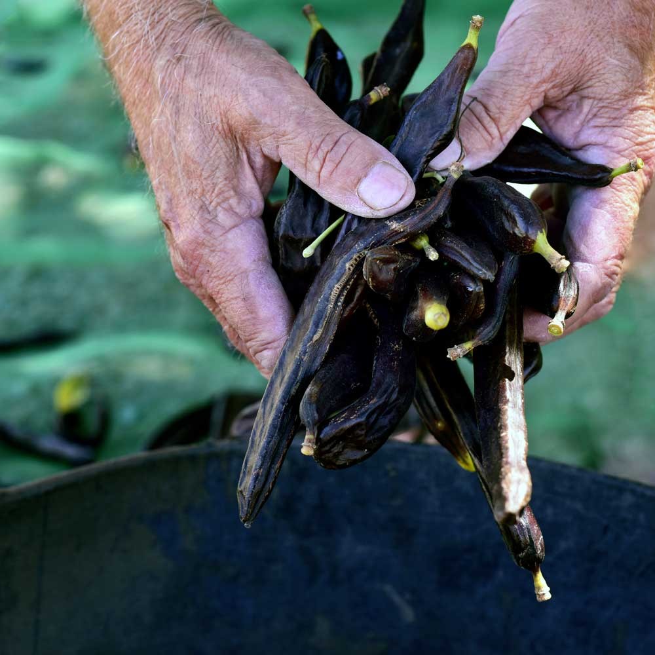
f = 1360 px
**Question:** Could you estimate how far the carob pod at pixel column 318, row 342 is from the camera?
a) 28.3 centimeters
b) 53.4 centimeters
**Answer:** b) 53.4 centimeters

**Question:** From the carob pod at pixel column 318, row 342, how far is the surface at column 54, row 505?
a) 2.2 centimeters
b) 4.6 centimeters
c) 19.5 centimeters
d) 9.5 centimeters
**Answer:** c) 19.5 centimeters

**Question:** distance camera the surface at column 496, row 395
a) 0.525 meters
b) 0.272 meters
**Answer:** a) 0.525 meters

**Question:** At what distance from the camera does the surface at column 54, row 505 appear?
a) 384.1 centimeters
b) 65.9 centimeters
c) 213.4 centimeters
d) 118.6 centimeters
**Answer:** b) 65.9 centimeters

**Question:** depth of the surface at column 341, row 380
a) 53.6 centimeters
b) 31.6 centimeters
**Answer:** a) 53.6 centimeters

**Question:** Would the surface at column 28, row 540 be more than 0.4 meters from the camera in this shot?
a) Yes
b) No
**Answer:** a) Yes

